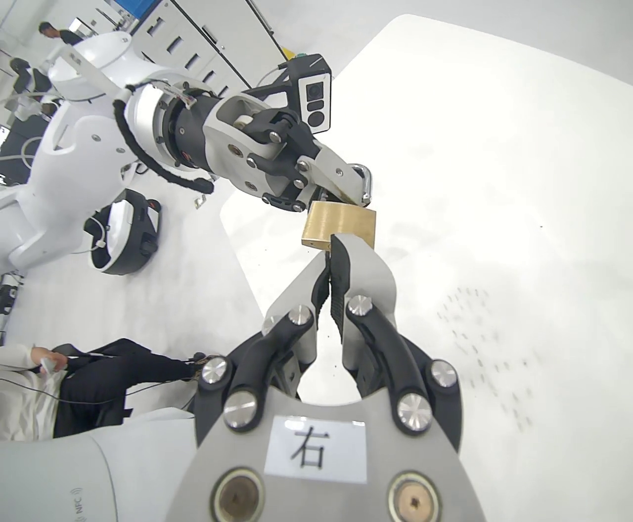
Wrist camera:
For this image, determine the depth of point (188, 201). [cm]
201.2 cm.
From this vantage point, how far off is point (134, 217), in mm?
1948 mm.
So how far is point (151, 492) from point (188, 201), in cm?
210.8 cm.
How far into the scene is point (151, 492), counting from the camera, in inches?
11.1 in.
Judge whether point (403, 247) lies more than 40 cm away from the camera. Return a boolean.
False
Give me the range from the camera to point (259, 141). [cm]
15.1 cm.
